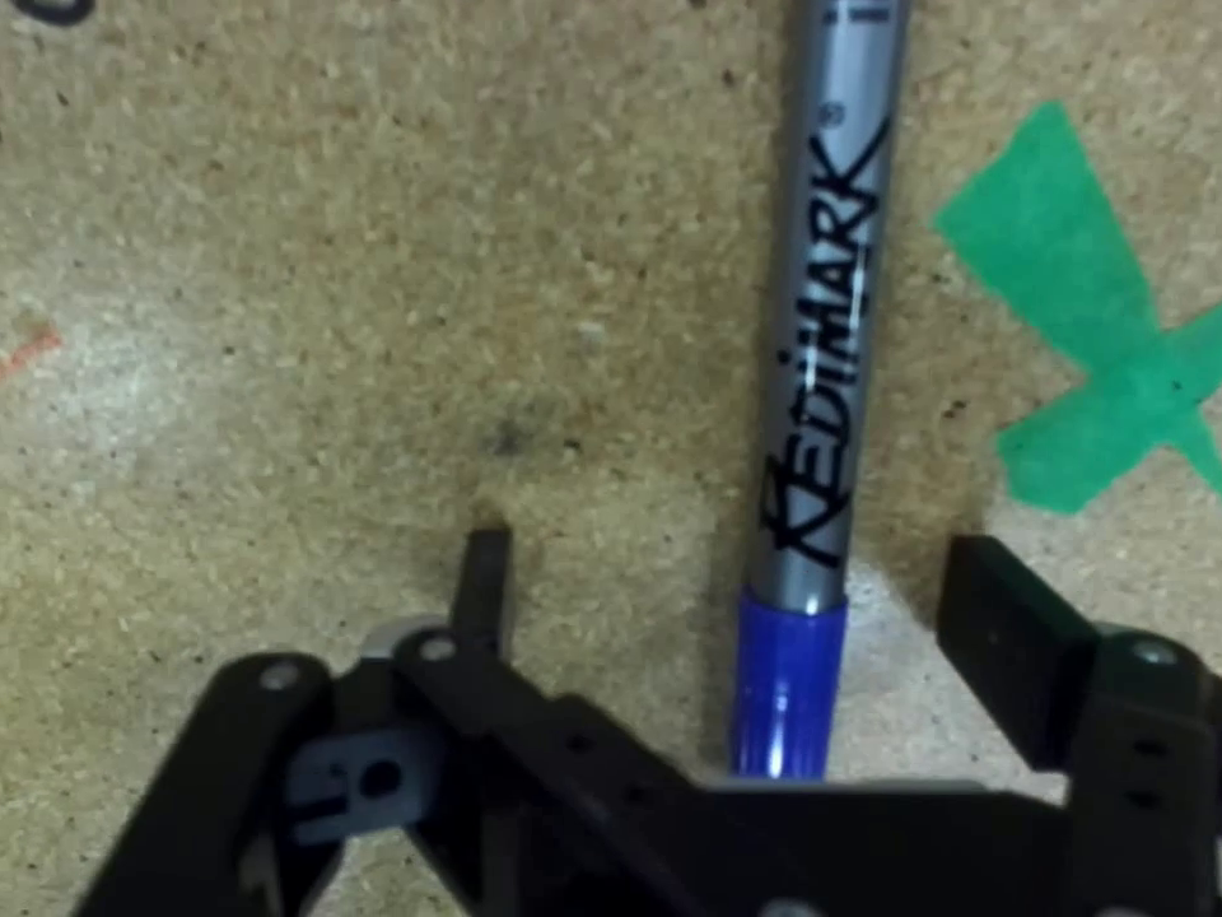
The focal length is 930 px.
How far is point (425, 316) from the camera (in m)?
0.142
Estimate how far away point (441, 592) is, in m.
0.158
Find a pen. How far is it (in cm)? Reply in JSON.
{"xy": [815, 373], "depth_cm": 13.0}
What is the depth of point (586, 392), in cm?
14.6
